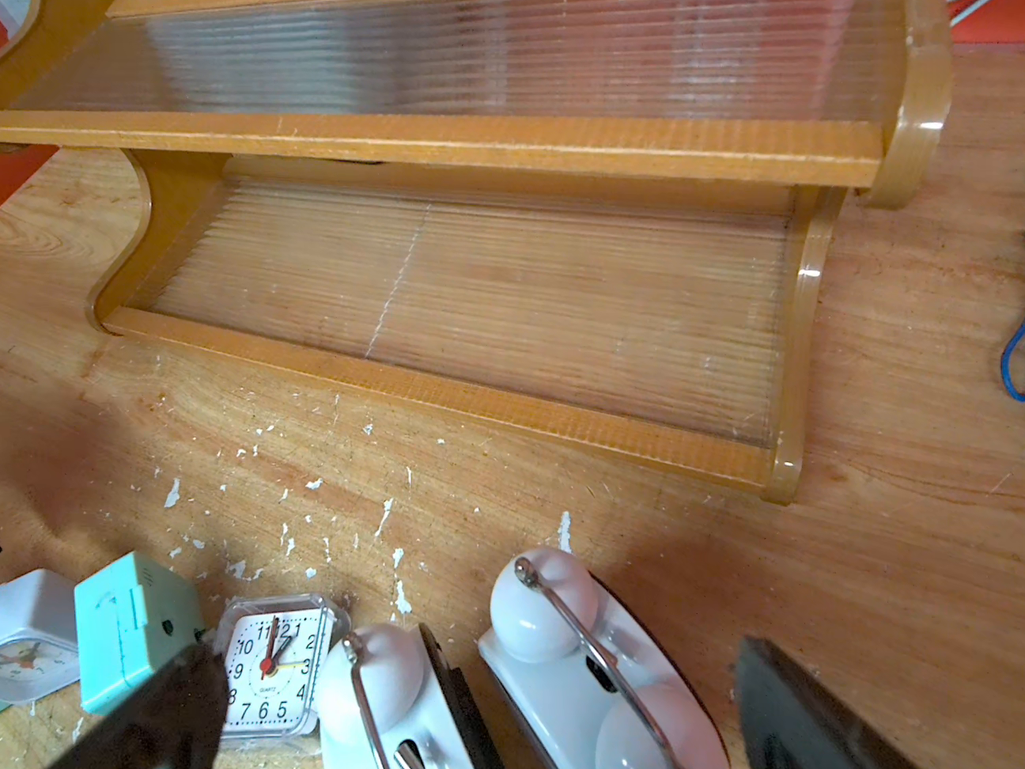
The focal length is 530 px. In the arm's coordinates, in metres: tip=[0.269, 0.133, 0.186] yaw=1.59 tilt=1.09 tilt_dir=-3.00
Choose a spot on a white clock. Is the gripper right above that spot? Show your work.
White clock: at (4, 652)
Going straight down, the gripper lands at: (539, 714)
Offset right in the image ≈ -0.269 m
Offset up in the image ≈ 0.028 m
Image right, in the arm's axes = (cos(yaw), sin(yaw)) = (cos(1.59), sin(1.59)) = (-0.019, 1.000)
Image up, in the arm's axes = (-sin(yaw), cos(yaw)) = (-1.000, -0.019)
Move = offset right · image right + offset up · image up = -0.269 · (-0.019, 1.000) + 0.028 · (-1.000, -0.019) = (-0.023, -0.270) m
Target = tip + move = (0.269, 0.133) + (-0.023, -0.270) = (0.246, -0.137) m
Length of the move = √((-0.023)² + (-0.270)²) = 0.271 m
Lined up (within 0.02 m)? 0.271 ≥ 0.02, so no
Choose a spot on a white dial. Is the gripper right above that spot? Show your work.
White dial: at (278, 645)
Going straight down, the gripper lands at: (539, 714)
Offset right in the image ≈ -0.136 m
Offset up in the image ≈ 0.033 m
Image right, in the arm's axes = (cos(yaw), sin(yaw)) = (cos(1.59), sin(1.59)) = (-0.019, 1.000)
Image up, in the arm's axes = (-sin(yaw), cos(yaw)) = (-1.000, -0.019)
Move = offset right · image right + offset up · image up = -0.136 · (-0.019, 1.000) + 0.033 · (-1.000, -0.019) = (-0.030, -0.137) m
Target = tip + move = (0.269, 0.133) + (-0.030, -0.137) = (0.239, -0.004) m
Length of the move = √((-0.030)² + (-0.137)²) = 0.140 m
Lined up (within 0.02 m)? 0.140 ≥ 0.02, so no
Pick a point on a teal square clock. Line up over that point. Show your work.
Teal square clock: at (136, 603)
Going straight down, the gripper lands at: (539, 714)
Offset right in the image ≈ -0.192 m
Offset up in the image ≈ 0.045 m
Image right, in the arm's axes = (cos(yaw), sin(yaw)) = (cos(1.59), sin(1.59)) = (-0.019, 1.000)
Image up, in the arm's axes = (-sin(yaw), cos(yaw)) = (-1.000, -0.019)
Move = offset right · image right + offset up · image up = -0.192 · (-0.019, 1.000) + 0.045 · (-1.000, -0.019) = (-0.041, -0.193) m
Target = tip + move = (0.269, 0.133) + (-0.041, -0.193) = (0.228, -0.060) m
Length of the move = √((-0.041)² + (-0.193)²) = 0.197 m
Lined up to begin with (within 0.02 m)? 0.197 ≥ 0.02, so no
